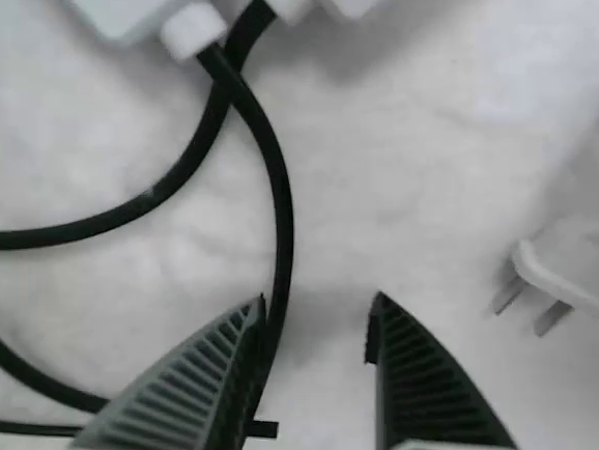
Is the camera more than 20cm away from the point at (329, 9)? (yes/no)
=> no
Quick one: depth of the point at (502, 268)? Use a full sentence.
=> The point at (502, 268) has a depth from the camera of 12.5cm.
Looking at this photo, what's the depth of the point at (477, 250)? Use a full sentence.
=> The distance between the lens and the point at (477, 250) is 12.2cm.
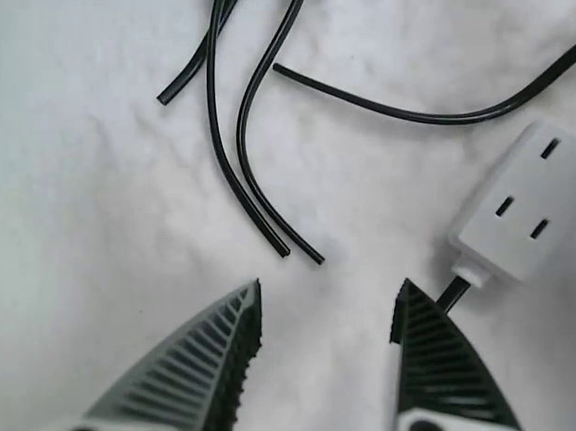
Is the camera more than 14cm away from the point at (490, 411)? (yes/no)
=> no
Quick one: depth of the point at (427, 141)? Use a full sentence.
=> The point at (427, 141) has a depth from the camera of 15.8cm.
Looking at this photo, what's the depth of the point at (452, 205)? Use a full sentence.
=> The distance between the lens and the point at (452, 205) is 15.3cm.
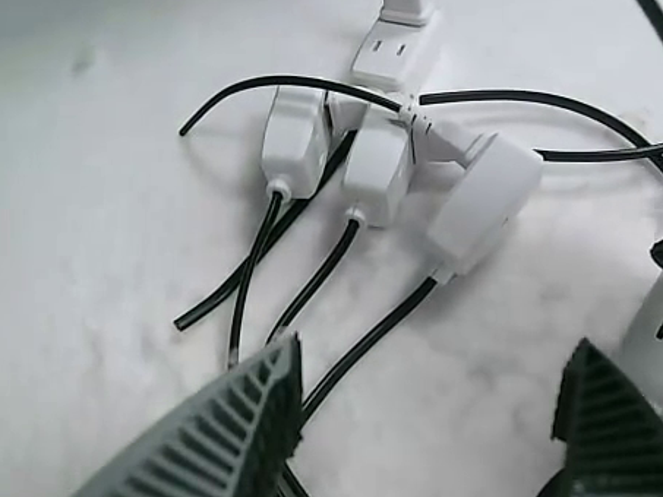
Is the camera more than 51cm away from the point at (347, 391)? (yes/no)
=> no
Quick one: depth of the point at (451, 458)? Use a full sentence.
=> The point at (451, 458) has a depth from the camera of 21.3cm.
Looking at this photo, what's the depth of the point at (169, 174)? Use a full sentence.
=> The distance between the lens and the point at (169, 174) is 30.7cm.
